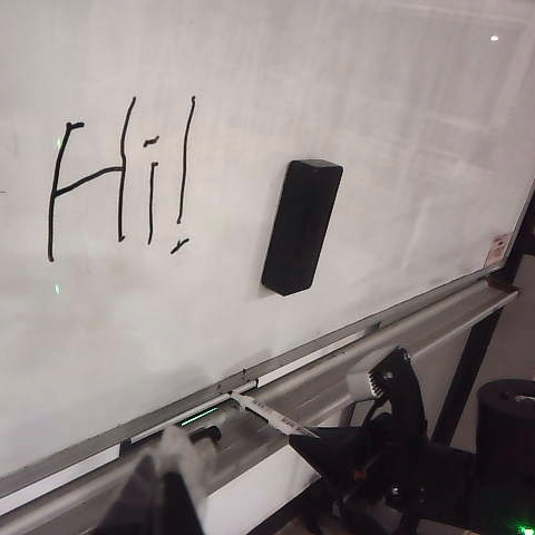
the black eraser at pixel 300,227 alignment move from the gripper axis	3.6 in to the right, then 4.2 in down
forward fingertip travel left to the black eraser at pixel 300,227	13.7 in
